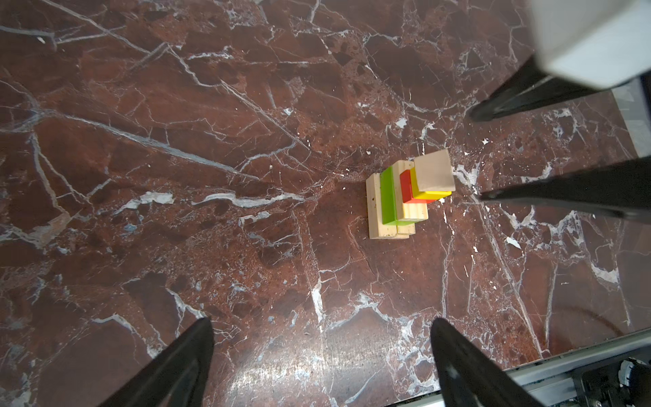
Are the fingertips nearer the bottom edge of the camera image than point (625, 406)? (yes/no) No
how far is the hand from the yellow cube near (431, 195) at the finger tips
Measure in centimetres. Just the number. 16.8
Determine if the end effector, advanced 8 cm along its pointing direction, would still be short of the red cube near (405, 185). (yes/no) Yes
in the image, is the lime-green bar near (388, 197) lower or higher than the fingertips Higher
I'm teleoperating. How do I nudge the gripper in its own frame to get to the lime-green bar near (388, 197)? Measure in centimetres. 7.8 right, then 2.5 down, then 17.7 forward
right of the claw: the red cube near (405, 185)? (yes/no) Yes
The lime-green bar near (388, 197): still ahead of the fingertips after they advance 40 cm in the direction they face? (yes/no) No
